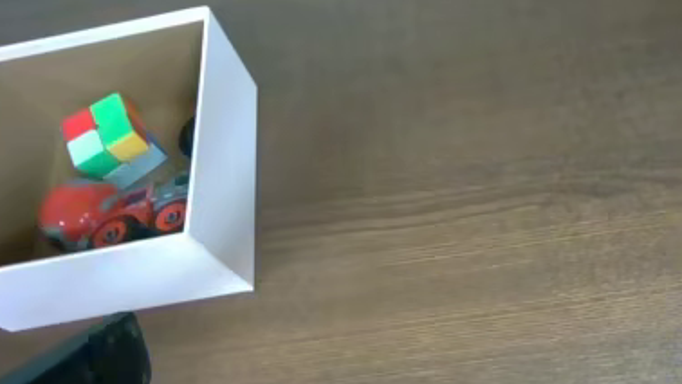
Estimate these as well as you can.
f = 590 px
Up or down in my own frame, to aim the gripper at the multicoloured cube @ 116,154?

down

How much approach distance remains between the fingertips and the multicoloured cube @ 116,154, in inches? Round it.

approx. 13 in

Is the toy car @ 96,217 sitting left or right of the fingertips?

left

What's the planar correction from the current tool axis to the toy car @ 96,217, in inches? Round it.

9 in to the left / 6 in down

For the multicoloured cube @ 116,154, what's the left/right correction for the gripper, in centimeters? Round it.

24 cm to the left

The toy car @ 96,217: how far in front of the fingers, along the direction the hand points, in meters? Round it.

approx. 0.28 m

